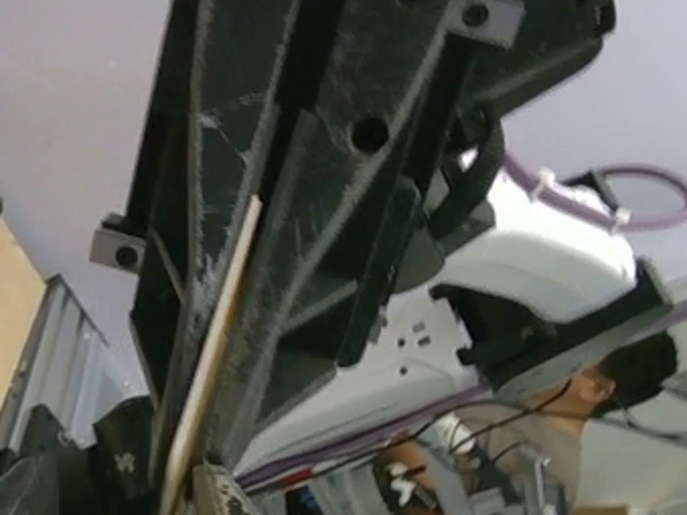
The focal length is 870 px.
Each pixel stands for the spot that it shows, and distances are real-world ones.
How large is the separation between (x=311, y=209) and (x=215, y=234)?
0.068ft

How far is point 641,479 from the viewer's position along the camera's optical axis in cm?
334.2

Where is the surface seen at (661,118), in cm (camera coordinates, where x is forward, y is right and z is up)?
(87.2, 28.0, 12.2)

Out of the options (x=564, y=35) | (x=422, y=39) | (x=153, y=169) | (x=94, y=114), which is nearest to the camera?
(x=422, y=39)

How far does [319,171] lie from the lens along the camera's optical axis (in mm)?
181

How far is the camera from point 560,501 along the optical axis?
2.774 ft

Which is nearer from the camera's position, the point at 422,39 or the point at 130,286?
the point at 422,39

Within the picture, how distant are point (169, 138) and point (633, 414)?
0.877m

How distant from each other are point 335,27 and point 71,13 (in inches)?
24.90

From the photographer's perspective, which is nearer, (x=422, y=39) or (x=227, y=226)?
(x=227, y=226)

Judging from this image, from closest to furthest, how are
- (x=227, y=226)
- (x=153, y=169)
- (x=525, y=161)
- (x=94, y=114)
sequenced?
(x=227, y=226), (x=153, y=169), (x=94, y=114), (x=525, y=161)

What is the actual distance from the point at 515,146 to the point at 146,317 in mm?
696

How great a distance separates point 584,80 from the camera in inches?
33.01

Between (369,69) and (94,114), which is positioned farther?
(94,114)

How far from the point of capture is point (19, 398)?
684 mm

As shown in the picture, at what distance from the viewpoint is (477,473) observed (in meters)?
1.012

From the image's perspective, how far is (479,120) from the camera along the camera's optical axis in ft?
1.053

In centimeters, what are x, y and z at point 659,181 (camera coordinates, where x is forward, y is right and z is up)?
(89.9, 28.8, 6.8)

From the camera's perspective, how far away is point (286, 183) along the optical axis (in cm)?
17.8

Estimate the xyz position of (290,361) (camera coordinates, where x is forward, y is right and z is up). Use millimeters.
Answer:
(204, -13, -24)

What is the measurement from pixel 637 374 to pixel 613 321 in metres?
0.445

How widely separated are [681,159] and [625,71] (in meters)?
0.109

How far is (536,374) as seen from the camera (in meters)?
0.581
